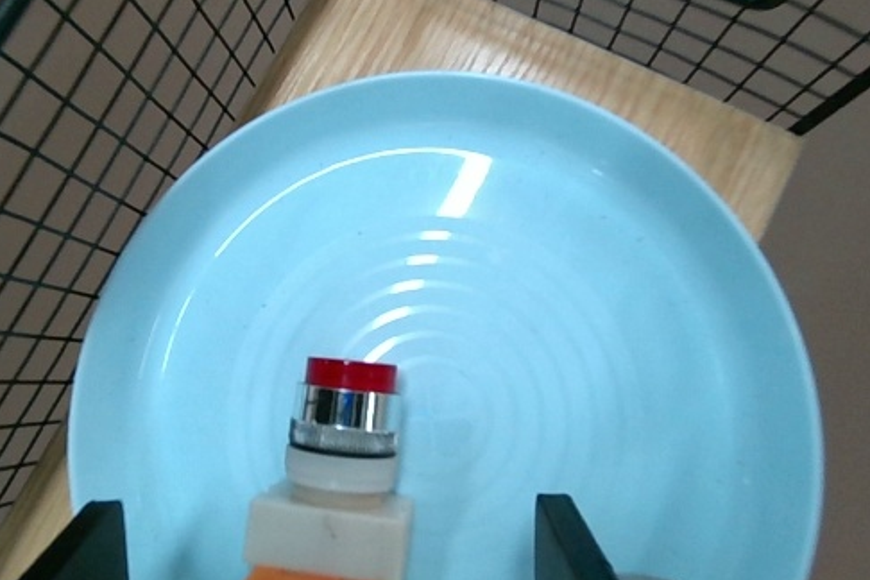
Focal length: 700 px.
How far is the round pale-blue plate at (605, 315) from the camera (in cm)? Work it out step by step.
Actual size ≈ 17.8 cm
Opposite edges: (79, 373), (811, 373)
Size in pixels = 811 − 79 = 732 px
Depth = focal length × actual size ÷ size in pixels = 700 × 17.8 ÷ 732 = 17.0 cm
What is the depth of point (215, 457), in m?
0.185
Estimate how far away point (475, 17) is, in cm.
20.8
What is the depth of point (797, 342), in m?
0.160
